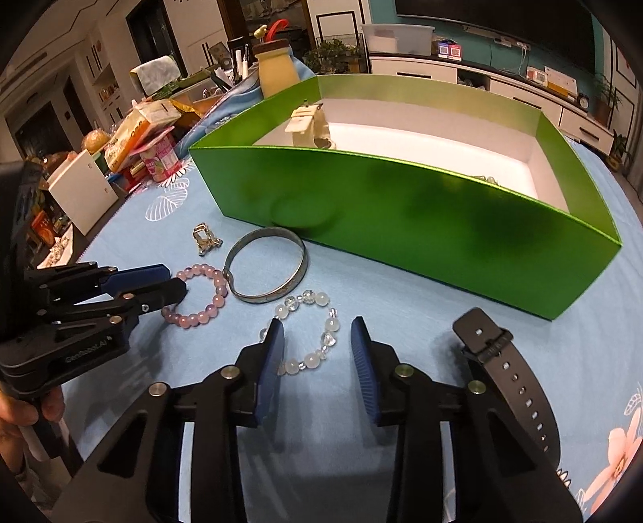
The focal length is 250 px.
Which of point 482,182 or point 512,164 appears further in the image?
point 512,164

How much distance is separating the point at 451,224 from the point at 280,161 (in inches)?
3.63

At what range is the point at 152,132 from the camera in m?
0.27

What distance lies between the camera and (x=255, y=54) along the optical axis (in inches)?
11.50

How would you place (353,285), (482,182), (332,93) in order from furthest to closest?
(332,93) → (353,285) → (482,182)

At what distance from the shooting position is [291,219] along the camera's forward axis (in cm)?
16.3

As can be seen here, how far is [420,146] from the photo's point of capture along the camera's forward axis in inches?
9.08

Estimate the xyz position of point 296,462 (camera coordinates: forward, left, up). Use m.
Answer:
(0.090, 0.010, -0.096)

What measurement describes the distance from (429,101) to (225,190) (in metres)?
0.23

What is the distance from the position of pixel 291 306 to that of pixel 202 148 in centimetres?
12.4

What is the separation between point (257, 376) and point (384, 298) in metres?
0.09

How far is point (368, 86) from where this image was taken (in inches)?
9.15

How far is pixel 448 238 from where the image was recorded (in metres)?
0.11

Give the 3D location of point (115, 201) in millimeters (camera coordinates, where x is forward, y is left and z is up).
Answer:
(324, 364, 109)

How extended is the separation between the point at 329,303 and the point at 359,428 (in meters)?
0.07

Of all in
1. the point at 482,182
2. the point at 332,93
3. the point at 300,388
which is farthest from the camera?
the point at 332,93

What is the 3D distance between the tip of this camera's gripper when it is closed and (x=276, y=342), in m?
0.03

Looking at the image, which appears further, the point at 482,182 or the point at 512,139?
the point at 512,139

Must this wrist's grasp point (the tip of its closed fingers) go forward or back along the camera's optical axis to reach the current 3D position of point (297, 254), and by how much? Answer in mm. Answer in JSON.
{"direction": "forward", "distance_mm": 39}

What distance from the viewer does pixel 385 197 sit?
0.360 feet

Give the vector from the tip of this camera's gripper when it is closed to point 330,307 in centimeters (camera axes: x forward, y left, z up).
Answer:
(1.0, -0.6, 1.0)

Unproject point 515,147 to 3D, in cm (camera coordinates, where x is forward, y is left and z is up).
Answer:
(18.7, -22.1, 12.8)

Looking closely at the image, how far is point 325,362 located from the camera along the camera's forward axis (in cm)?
12.1

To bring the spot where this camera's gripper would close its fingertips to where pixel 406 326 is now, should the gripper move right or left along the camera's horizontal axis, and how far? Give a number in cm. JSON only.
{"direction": "right", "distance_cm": 4.7}

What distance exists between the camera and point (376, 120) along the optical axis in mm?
266

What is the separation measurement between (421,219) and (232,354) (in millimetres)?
125

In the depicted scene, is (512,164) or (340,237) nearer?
(340,237)
